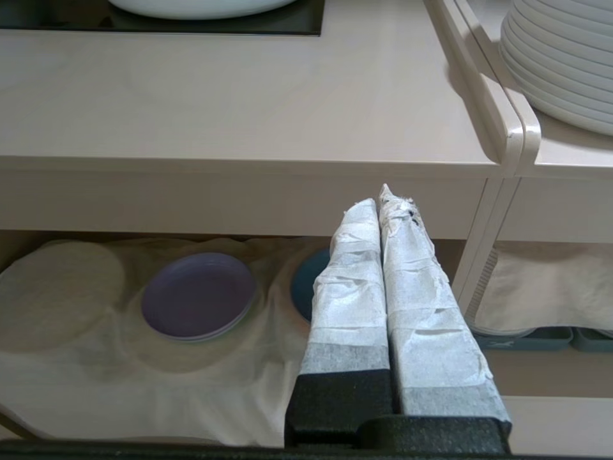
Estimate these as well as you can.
Measured point to point, the spot at pixel (83, 92) and the shelf at (207, 102) are 13.2 centimeters apart.
Of the two, the spot at pixel (416, 158) and the shelf at (207, 102), the one nearest the camera is the spot at pixel (416, 158).
The straight-line distance between the spot at pixel (416, 158) and the spot at pixel (219, 141) is 16.9 centimeters.
A string stretched from the spot at pixel (513, 390) to the spot at pixel (68, 361) would measure 74.0 centimeters.
The camera sees the spot at pixel (513, 390) at a depth of 66.4 centimeters.
In the real scene, the spot at pixel (551, 30) and the spot at pixel (243, 361) are separated by 60.1 centimeters, point to point.
Seen from the camera, the spot at pixel (243, 361) lies at a depth of 67.4 centimeters.
